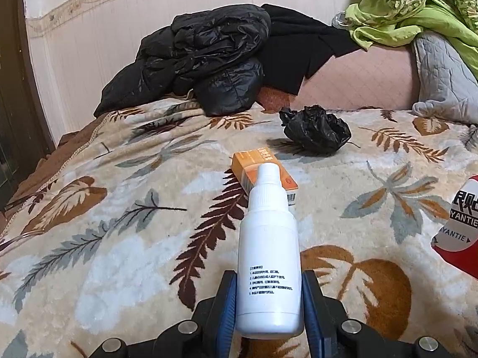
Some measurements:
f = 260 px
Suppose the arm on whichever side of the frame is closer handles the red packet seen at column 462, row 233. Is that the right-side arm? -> yes
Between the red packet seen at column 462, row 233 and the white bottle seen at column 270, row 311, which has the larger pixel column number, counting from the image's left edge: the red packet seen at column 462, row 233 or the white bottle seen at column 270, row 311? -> the red packet
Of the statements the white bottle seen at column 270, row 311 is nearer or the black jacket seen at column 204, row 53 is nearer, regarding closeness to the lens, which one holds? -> the white bottle is nearer
